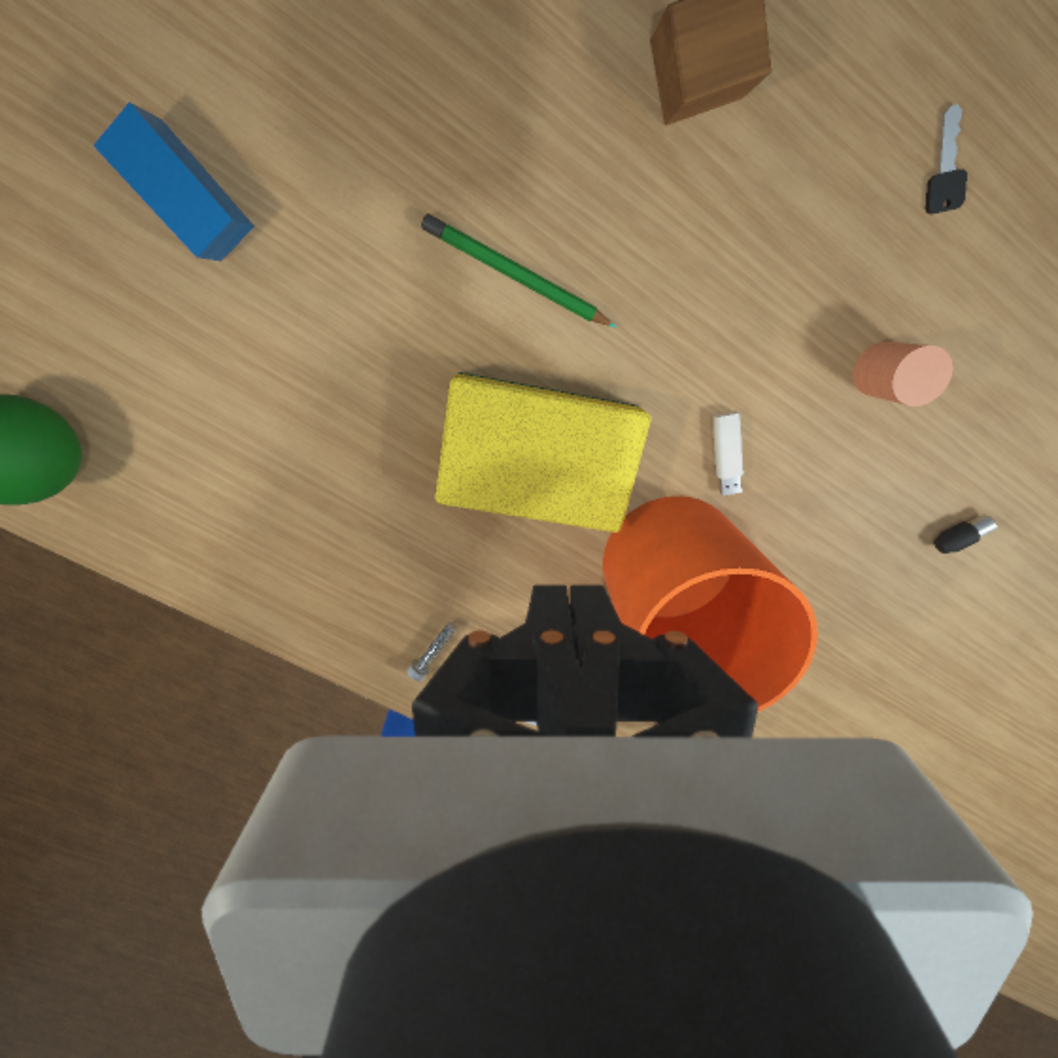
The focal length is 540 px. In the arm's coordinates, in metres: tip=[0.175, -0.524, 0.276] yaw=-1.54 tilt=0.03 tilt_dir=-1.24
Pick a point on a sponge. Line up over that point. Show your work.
Sponge: at (539, 452)
Where the gripper would land: (539, 448)
Gap right in the image ~ 0.001 m
Gap up in the image ~ -0.002 m
Image right, in the arm's axes = (cos(yaw), sin(yaw)) = (cos(-1.54), sin(-1.54)) = (0.031, -1.000)
Image up, in the arm's axes = (-sin(yaw), cos(yaw)) = (1.000, 0.031)
Move = gap right * image right + gap up * image up = 0.001 * (0.031, -1.000) + (-0.002) * (1.000, 0.031) = (-0.002, -0.001) m
Target = tip + move = (0.175, -0.524) + (-0.002, -0.001) = (0.173, -0.525) m
Distance to move = sqrt((-0.002)**2 + (-0.001)**2) = 0.002 m
Already lined up (within 0.02 m)? 0.002 < 0.02, so yes
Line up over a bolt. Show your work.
Bolt: at (431, 652)
Where the gripper would land: (539, 448)
Gap right in the image ~ -0.072 m
Gap up in the image ~ -0.150 m
Image right, in the arm's axes = (cos(yaw), sin(yaw)) = (cos(-1.54), sin(-1.54)) = (0.031, -1.000)
Image up, in the arm's axes = (-sin(yaw), cos(yaw)) = (1.000, 0.031)
Move = gap right * image right + gap up * image up = -0.072 * (0.031, -1.000) + (-0.150) * (1.000, 0.031) = (-0.152, 0.067) m
Target = tip + move = (0.175, -0.524) + (-0.152, 0.067) = (0.023, -0.457) m
Distance to move = sqrt((-0.152)**2 + 0.067**2) = 0.166 m
Already lined up (within 0.02 m)? 0.166 >= 0.02, so no
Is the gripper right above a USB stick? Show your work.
USB stick: at (728, 452)
Where the gripper would land: (539, 448)
Gap right in the image ~ 0.117 m
Gap up in the image ~ -0.007 m
Image right, in the arm's axes = (cos(yaw), sin(yaw)) = (cos(-1.54), sin(-1.54)) = (0.031, -1.000)
Image up, in the arm's axes = (-sin(yaw), cos(yaw)) = (1.000, 0.031)
Move = gap right * image right + gap up * image up = 0.117 * (0.031, -1.000) + (-0.007) * (1.000, 0.031) = (-0.003, -0.117) m
Target = tip + move = (0.175, -0.524) + (-0.003, -0.117) = (0.172, -0.641) m
Distance to move = sqrt((-0.003)**2 + (-0.117)**2) = 0.117 m
Lined up (within 0.02 m)? 0.117 >= 0.02, so no
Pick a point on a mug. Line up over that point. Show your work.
Mug: at (716, 609)
Where the gripper would land: (539, 448)
Gap right in the image ~ 0.123 m
Gap up in the image ~ -0.113 m
Image right, in the arm's axes = (cos(yaw), sin(yaw)) = (cos(-1.54), sin(-1.54)) = (0.031, -1.000)
Image up, in the arm's axes = (-sin(yaw), cos(yaw)) = (1.000, 0.031)
Move = gap right * image right + gap up * image up = 0.123 * (0.031, -1.000) + (-0.113) * (1.000, 0.031) = (-0.109, -0.127) m
Target = tip + move = (0.175, -0.524) + (-0.109, -0.127) = (0.066, -0.651) m
Distance to move = sqrt((-0.109)**2 + (-0.127)**2) = 0.167 m
Already lined up (within 0.02 m)? 0.167 >= 0.02, so no
